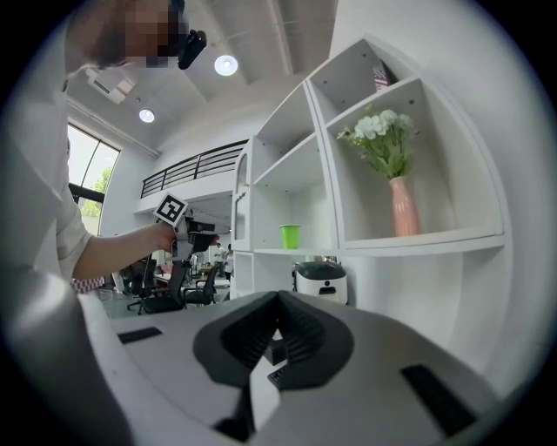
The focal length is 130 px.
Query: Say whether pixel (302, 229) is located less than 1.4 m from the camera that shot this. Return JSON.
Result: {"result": true}
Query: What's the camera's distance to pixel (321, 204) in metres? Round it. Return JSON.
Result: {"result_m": 0.58}
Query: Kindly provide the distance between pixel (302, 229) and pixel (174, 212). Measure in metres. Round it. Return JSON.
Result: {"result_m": 0.55}
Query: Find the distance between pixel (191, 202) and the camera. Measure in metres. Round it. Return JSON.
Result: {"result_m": 2.90}
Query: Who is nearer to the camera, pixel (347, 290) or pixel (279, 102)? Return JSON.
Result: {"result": "pixel (347, 290)"}
